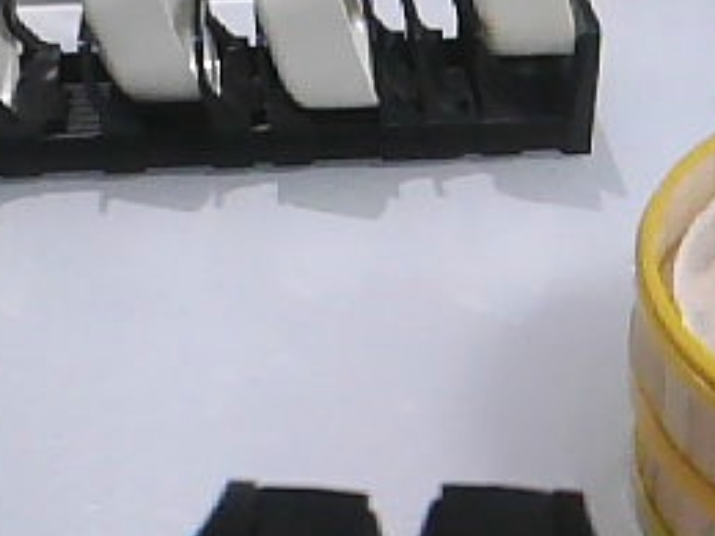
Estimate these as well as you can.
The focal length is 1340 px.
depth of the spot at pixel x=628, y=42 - 87 cm.
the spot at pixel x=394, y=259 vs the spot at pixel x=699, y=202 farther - The spot at pixel x=394, y=259.
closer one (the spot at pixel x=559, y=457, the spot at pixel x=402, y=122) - The spot at pixel x=559, y=457.
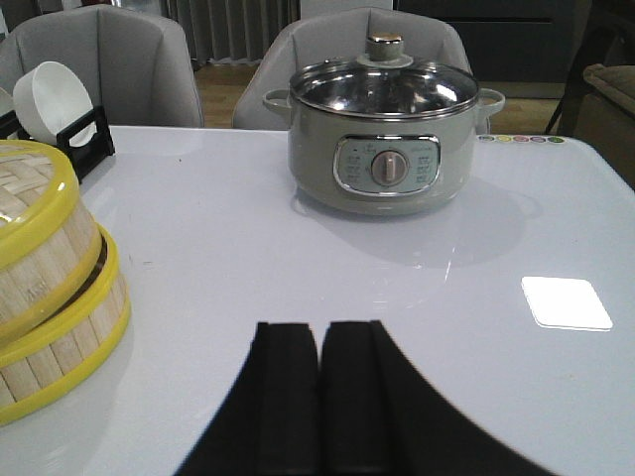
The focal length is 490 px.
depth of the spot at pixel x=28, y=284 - 35 cm.
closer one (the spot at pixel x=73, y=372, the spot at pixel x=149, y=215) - The spot at pixel x=73, y=372.
